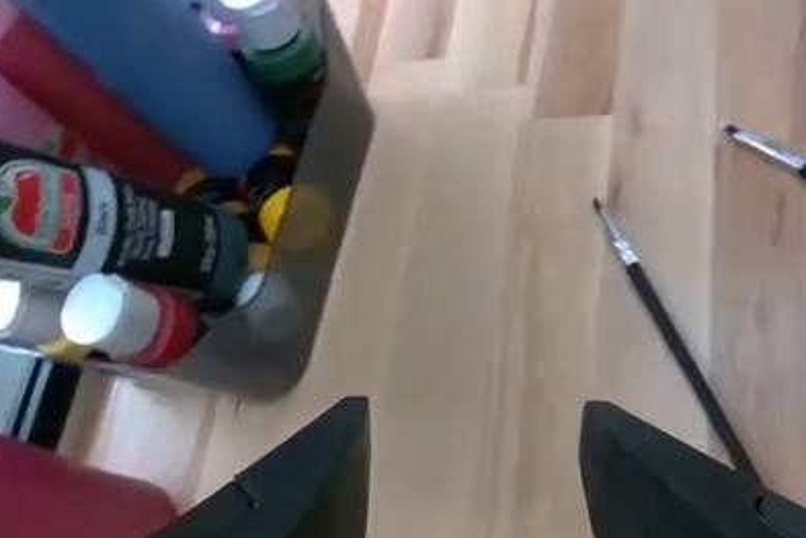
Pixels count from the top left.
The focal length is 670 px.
(1) In top-left-origin pixel coordinates, is the y of the paintbrush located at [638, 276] minus the y of the silver ferrule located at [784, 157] negative or positive?
Solution: positive
(2) Which way, rightward or leftward in the camera's view, must the paintbrush be slid to knock into the silver ferrule?
Solution: rightward
(3) Which object has less sideways clearance from the picture's left border, the silver ferrule or the paintbrush?
Solution: the paintbrush
